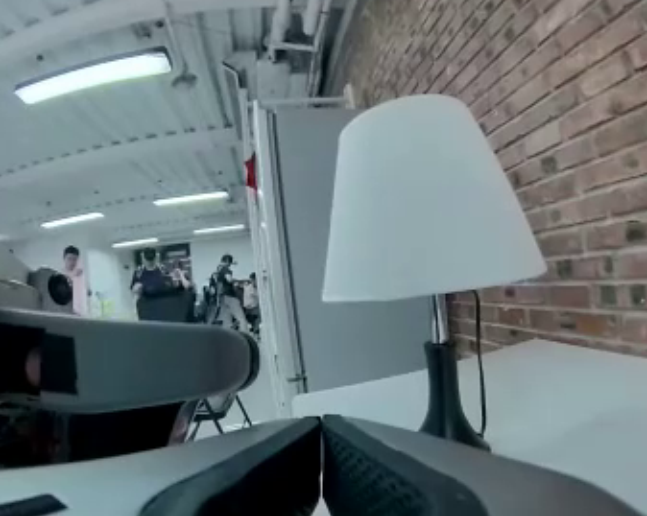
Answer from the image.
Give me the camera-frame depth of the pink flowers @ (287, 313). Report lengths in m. I can't tell, because I don't see any pink flowers.
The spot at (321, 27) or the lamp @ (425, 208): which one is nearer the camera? That's the lamp @ (425, 208).
